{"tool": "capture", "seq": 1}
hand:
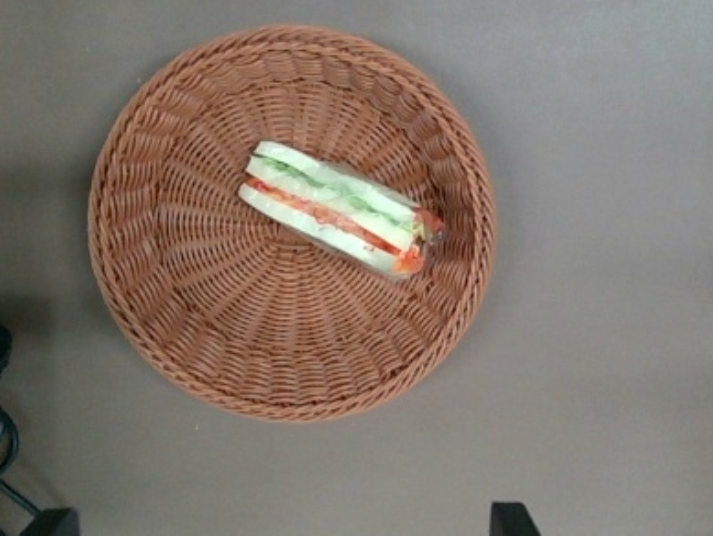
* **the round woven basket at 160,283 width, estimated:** 11 inches
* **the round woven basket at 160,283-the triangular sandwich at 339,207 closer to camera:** The triangular sandwich
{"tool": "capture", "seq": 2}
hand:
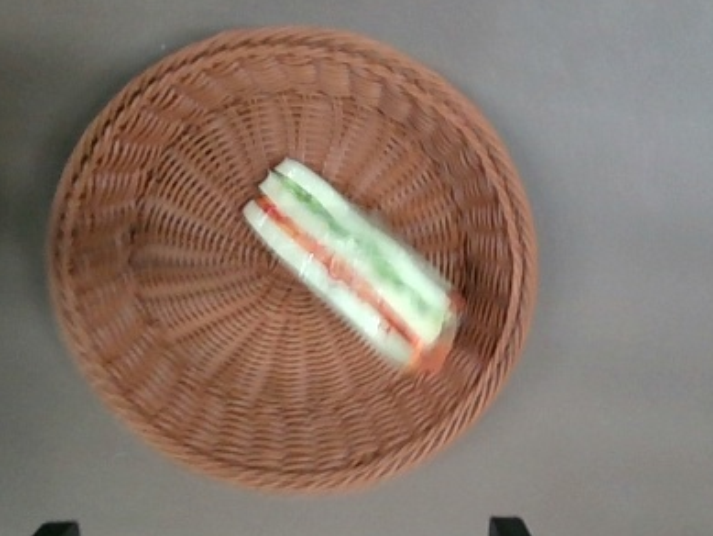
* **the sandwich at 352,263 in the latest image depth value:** 16 inches
